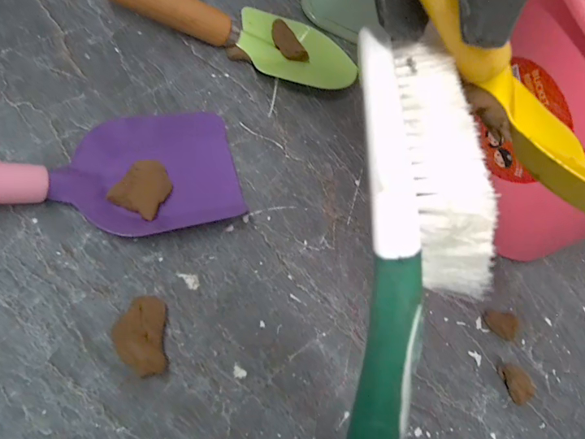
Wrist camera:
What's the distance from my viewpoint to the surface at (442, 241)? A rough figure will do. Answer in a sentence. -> It's about 11 cm away.
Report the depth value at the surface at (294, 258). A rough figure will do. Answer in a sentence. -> That's 34 cm.
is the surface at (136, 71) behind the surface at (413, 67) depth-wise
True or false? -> True
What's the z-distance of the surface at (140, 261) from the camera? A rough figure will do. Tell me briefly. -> Maybe 30 cm.
